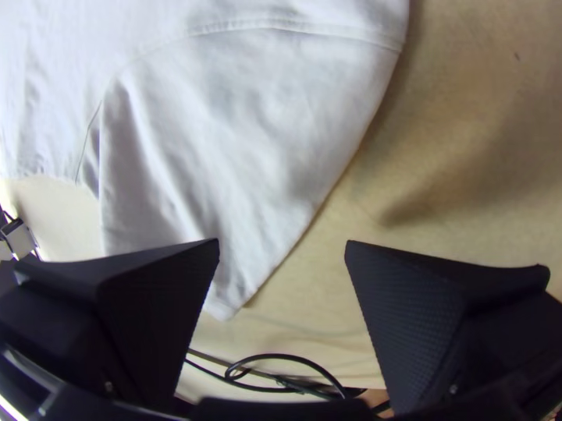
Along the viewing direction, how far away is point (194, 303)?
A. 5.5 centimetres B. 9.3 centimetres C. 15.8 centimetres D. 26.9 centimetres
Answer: B. 9.3 centimetres
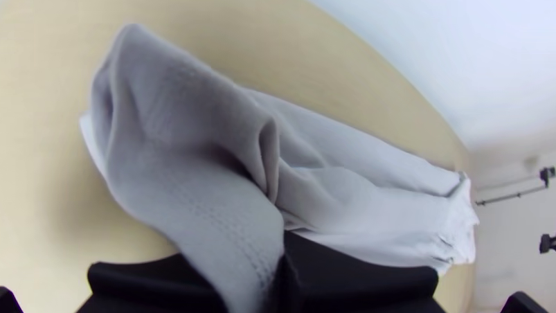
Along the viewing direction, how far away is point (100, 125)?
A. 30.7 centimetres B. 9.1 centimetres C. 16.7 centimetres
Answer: B. 9.1 centimetres
